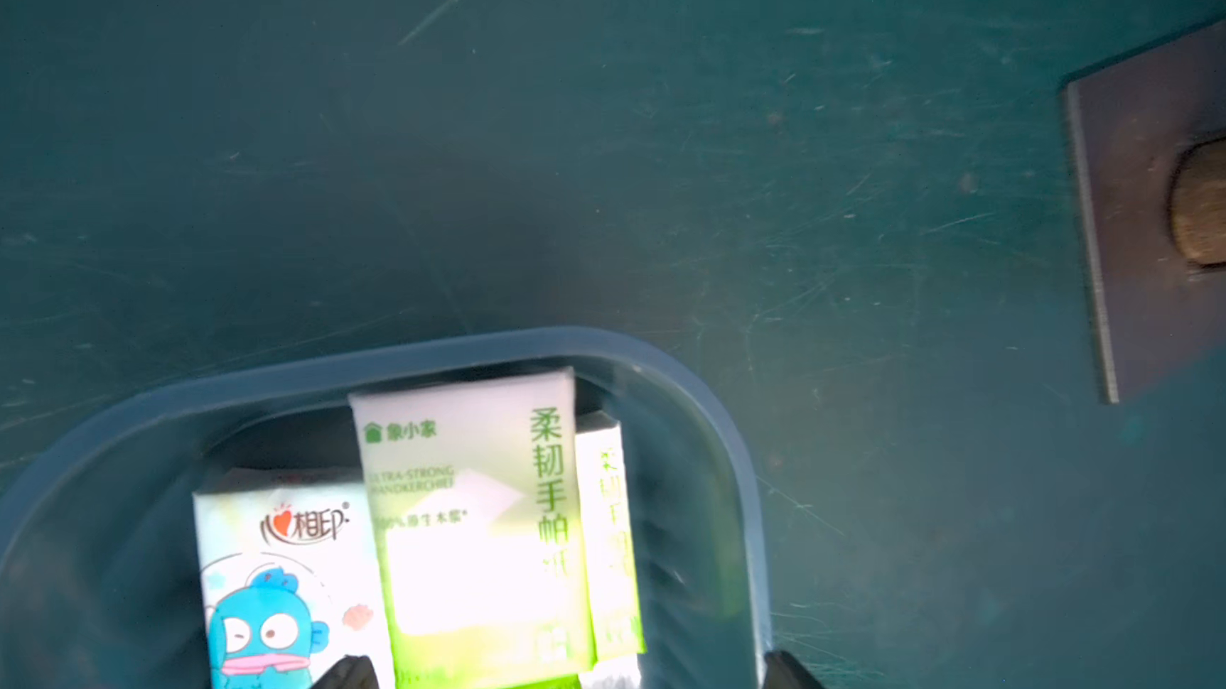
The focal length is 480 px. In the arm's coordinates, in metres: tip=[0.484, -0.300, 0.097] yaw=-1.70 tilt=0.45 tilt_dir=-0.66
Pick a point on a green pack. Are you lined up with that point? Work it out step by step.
Green pack: pixel (473, 533)
Spot straight below the gripper: (547, 596)
Gap right in the image ≈ -0.017 m
Gap up in the image ≈ 0.016 m
Image right, in the arm's axes = (cos(yaw), sin(yaw)) = (cos(-1.70), sin(-1.70)) = (-0.129, -0.992)
Image up, in the arm's axes = (-sin(yaw), cos(yaw)) = (0.992, -0.129)
Move = gap right × image right + gap up × image up = -0.017 × (-0.129, -0.992) + 0.016 × (0.992, -0.129) = (0.018, 0.015) m
Goal = tip + move = (0.484, -0.300) + (0.018, 0.015) = (0.502, -0.285) m
Distance to move = √(0.018² + 0.015²) = 0.023 m
Lined up (within 0.02 m)? 0.023 ≥ 0.02, so no
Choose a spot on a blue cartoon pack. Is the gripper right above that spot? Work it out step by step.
Blue cartoon pack: pixel (273, 592)
Spot straight below the gripper: (547, 596)
Gap right in the image ≈ -0.071 m
Gap up in the image ≈ -0.006 m
Image right, in the arm's axes = (cos(yaw), sin(yaw)) = (cos(-1.70), sin(-1.70)) = (-0.129, -0.992)
Image up, in the arm's axes = (-sin(yaw), cos(yaw)) = (0.992, -0.129)
Move = gap right × image right + gap up × image up = -0.071 × (-0.129, -0.992) + (-0.006) × (0.992, -0.129) = (0.003, 0.071) m
Goal = tip + move = (0.484, -0.300) + (0.003, 0.071) = (0.487, -0.229) m
Distance to move = √(0.003² + 0.071²) = 0.071 m
Lined up (within 0.02 m)? 0.071 ≥ 0.02, so no
